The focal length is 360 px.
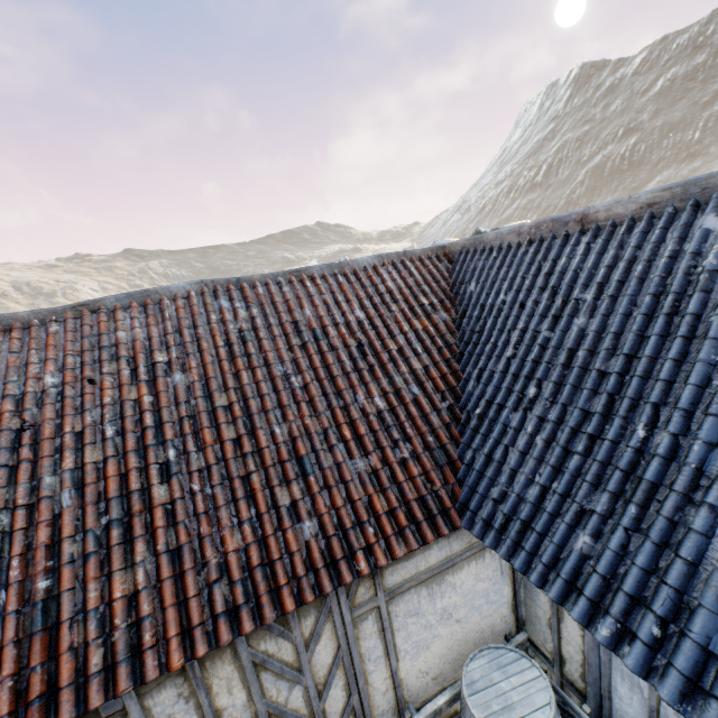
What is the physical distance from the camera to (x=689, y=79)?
66125 mm

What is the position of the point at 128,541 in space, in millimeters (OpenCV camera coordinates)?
(-2152, 1702, 3352)

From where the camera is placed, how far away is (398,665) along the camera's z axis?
4023mm

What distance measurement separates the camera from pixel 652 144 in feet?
214

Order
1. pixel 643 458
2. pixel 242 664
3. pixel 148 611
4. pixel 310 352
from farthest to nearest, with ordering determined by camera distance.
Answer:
1. pixel 310 352
2. pixel 242 664
3. pixel 148 611
4. pixel 643 458

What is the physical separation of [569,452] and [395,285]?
145 inches

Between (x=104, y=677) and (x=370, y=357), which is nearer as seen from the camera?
(x=104, y=677)

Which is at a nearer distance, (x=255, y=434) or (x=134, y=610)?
(x=134, y=610)

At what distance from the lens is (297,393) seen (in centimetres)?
448

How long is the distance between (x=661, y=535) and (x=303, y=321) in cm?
441

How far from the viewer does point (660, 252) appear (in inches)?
135

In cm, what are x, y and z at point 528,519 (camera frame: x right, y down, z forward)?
(157, 149, 332)

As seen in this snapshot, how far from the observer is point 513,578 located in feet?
14.9

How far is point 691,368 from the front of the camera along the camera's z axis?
280 centimetres

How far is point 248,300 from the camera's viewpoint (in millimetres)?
5273

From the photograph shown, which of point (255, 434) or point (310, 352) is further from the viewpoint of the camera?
point (310, 352)

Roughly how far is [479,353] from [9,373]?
5702 millimetres

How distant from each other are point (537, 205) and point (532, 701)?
91.4 metres

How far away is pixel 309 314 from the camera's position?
530cm

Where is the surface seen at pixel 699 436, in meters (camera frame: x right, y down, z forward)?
(2.44, 0.56, 2.57)

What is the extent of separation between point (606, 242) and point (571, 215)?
2.25 feet

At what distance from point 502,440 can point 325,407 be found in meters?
2.08

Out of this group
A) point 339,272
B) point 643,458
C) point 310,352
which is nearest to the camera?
point 643,458
